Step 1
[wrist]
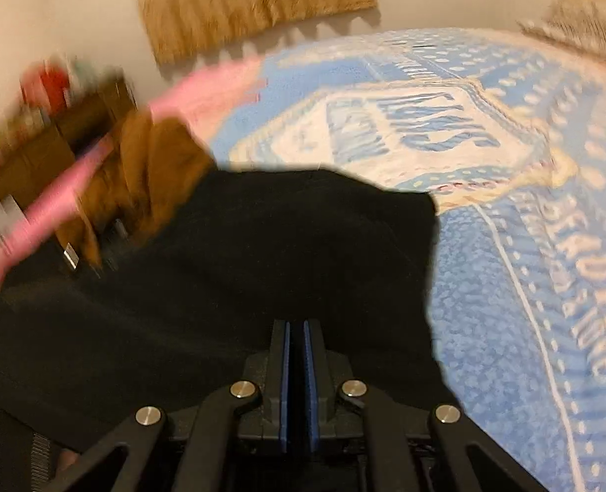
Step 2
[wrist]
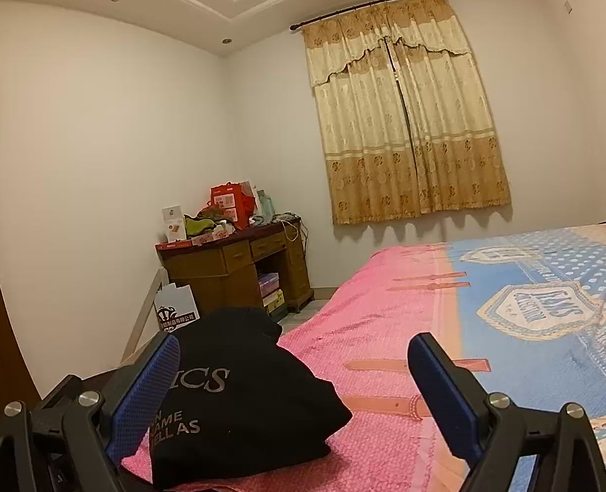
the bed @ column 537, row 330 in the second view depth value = 18.5 inches
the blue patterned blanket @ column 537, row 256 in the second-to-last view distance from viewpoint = 5.5 inches
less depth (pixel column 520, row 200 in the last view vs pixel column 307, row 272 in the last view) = Pixel column 520, row 200 in the last view
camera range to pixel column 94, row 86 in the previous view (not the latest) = 58.1 inches
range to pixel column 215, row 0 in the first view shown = 55.5 inches
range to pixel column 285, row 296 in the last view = 97.5 inches
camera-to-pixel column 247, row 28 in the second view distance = 91.4 inches
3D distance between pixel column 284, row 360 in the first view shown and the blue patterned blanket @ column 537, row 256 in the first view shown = 6.1 inches
